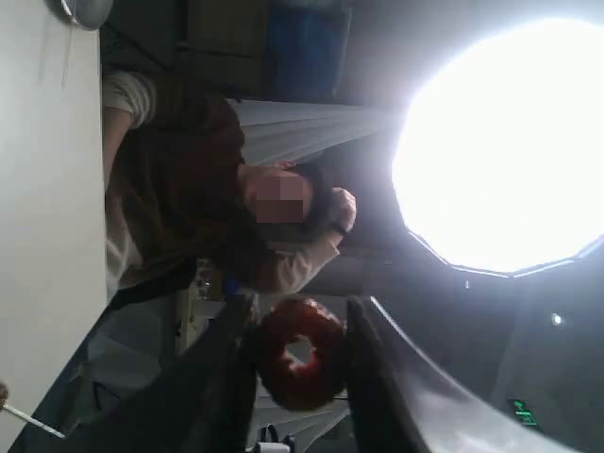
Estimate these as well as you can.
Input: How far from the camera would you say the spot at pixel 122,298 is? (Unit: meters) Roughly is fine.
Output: 1.42 m
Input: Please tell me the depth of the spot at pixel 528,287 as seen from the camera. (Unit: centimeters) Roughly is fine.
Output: 362 cm
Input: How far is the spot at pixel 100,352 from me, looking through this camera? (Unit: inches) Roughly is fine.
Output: 102 in
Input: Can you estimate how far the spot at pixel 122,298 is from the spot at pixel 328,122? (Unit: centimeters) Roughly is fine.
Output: 152 cm
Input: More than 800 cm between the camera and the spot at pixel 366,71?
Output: no
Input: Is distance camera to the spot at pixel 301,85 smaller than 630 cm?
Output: yes
